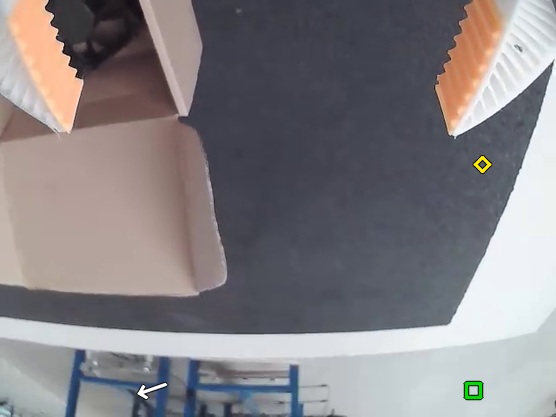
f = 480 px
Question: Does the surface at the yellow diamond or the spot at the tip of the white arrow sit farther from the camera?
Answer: the spot at the tip of the white arrow

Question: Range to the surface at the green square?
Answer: about 148.1 in

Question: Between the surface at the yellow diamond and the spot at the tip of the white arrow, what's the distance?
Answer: about 143.0 in

